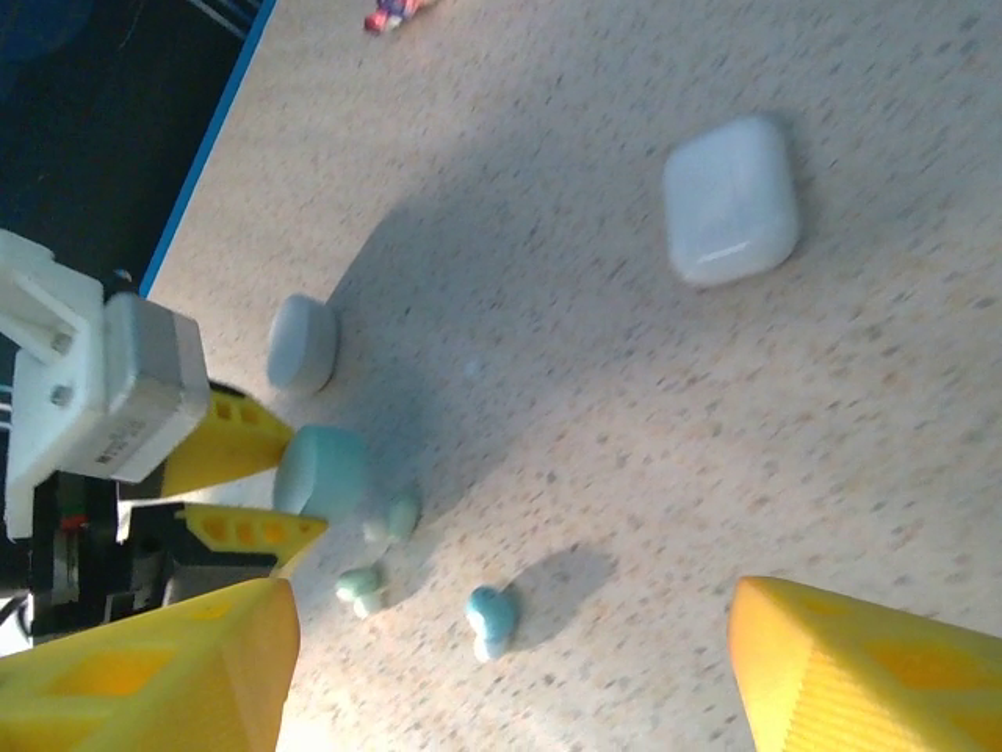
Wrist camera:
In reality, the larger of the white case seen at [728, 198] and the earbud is the white case.
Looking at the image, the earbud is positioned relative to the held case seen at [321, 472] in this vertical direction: down.
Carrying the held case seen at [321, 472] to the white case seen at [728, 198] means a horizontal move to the right in the frame.
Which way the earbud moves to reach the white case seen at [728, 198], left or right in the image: right.
